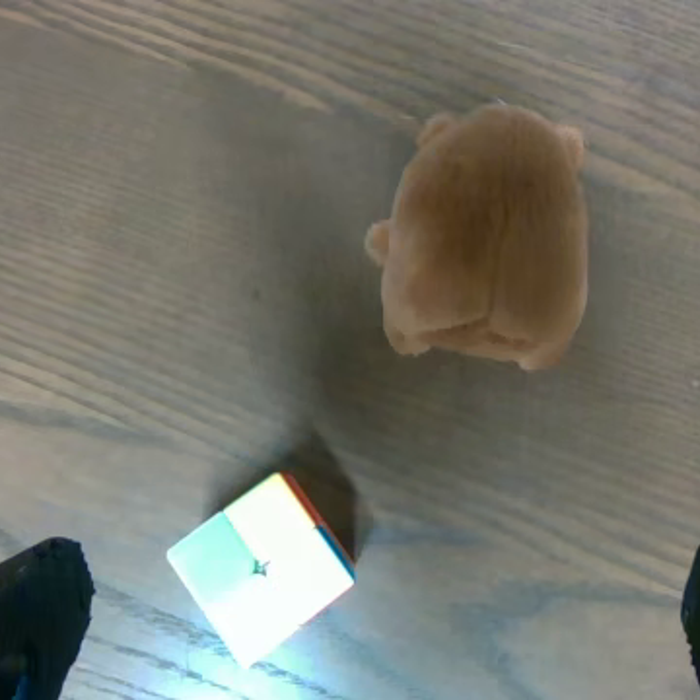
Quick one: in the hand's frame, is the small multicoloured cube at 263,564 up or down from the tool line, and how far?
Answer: down: 9.5 centimeters
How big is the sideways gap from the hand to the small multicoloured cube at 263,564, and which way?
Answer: left: 4.0 centimeters
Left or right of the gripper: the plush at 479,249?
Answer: right
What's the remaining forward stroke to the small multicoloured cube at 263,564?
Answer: approximately 9.8 centimeters
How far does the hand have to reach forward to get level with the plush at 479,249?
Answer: approximately 15.3 centimeters
